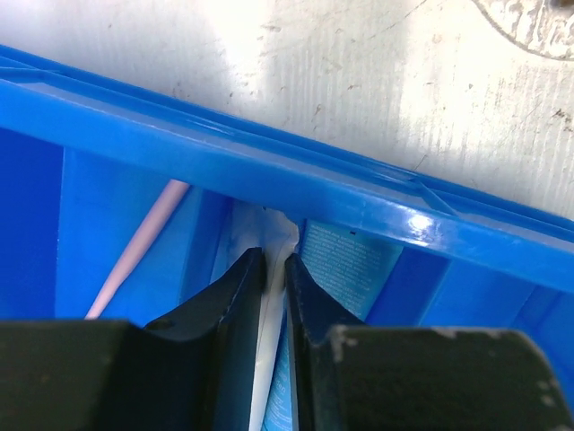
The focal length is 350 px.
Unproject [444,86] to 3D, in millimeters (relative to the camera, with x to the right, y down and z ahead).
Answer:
(69, -57, 151)

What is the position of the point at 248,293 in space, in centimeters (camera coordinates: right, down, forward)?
(-1.1, 2.2, 10.5)

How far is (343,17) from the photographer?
0.144 meters

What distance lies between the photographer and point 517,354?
0.104 ft

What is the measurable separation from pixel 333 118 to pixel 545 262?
9.8cm

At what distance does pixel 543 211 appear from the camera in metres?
0.166

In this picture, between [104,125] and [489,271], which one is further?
[489,271]

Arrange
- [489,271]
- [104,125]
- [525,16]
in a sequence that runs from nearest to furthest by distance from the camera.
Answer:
[104,125] → [525,16] → [489,271]

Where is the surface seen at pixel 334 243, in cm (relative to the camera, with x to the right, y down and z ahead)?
(2.3, 1.1, 16.5)

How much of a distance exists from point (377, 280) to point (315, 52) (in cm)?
10.8

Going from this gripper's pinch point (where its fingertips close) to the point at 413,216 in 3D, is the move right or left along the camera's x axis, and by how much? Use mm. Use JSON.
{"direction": "right", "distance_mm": 42}

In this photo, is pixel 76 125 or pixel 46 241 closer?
pixel 76 125

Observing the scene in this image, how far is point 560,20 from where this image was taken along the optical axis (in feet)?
0.457

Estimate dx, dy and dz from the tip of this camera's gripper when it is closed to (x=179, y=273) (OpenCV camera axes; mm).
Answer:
(-50, 11, 35)

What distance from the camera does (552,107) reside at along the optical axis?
0.152 m

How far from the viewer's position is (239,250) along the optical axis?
0.169 m

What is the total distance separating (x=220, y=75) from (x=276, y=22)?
32 millimetres

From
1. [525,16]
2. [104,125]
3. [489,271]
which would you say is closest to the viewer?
[104,125]

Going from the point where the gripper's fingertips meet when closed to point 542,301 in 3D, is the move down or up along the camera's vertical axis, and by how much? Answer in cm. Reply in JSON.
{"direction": "down", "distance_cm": 2.1}

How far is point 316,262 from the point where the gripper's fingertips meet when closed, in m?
0.027

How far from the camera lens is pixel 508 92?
151mm

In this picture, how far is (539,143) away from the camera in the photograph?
0.158 meters

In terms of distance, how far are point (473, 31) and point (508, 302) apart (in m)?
0.130

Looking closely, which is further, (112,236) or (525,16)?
(112,236)

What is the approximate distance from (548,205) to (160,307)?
0.673ft

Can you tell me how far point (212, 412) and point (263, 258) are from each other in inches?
3.29

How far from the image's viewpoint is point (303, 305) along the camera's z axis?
0.088 m
